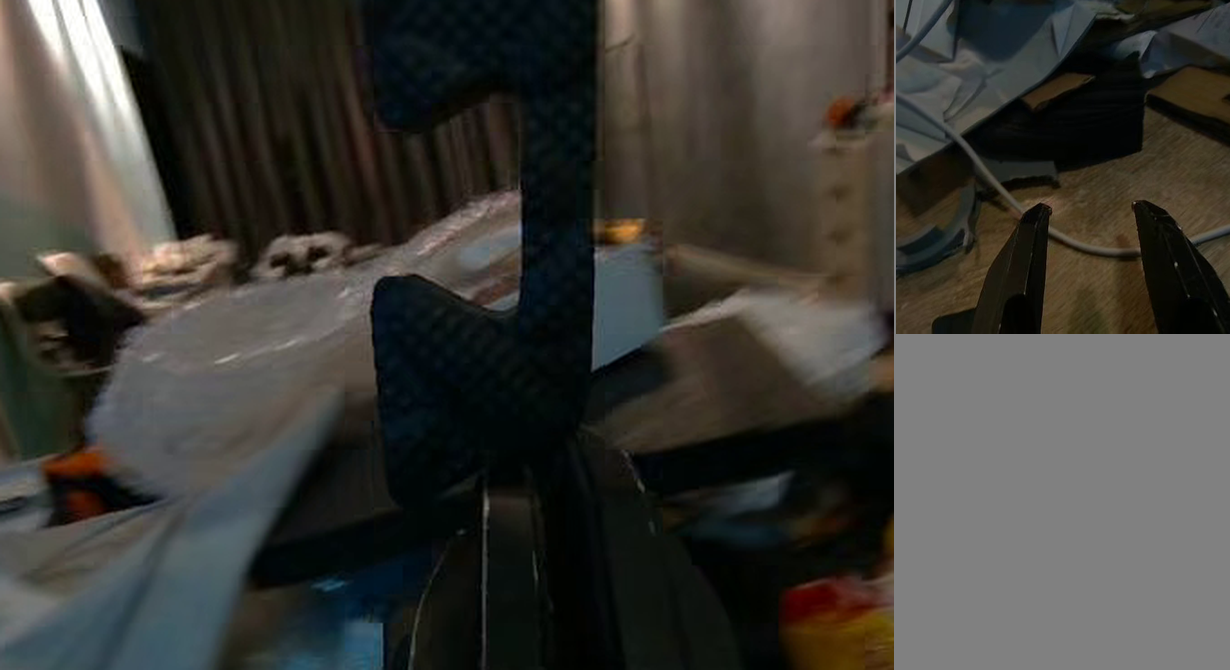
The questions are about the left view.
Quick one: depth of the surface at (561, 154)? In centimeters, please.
8.2

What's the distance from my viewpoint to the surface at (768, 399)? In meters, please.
0.245

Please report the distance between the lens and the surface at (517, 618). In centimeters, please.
6.8

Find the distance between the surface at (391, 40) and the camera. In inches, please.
3.3

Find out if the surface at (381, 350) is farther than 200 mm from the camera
No

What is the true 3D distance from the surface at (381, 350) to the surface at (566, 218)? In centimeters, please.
2.7

